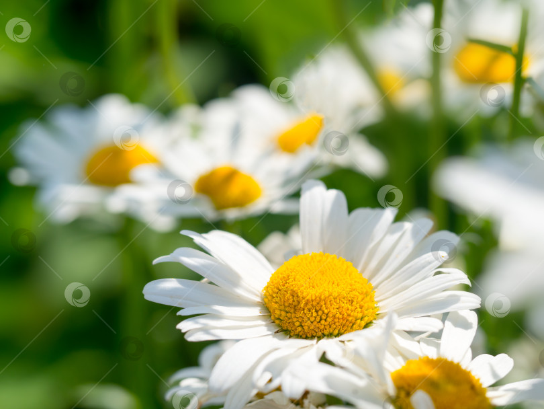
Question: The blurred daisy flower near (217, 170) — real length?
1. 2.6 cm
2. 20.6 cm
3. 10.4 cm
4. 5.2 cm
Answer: 4

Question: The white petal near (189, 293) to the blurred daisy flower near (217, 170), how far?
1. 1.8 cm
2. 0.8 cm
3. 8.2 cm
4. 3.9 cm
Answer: 3

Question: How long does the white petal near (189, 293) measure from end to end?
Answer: 2.0 cm.

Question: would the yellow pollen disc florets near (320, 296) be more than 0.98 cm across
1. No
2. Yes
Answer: 2

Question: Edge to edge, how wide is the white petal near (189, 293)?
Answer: 0.5 cm.

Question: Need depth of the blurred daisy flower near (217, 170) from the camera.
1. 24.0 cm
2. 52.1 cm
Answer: 1

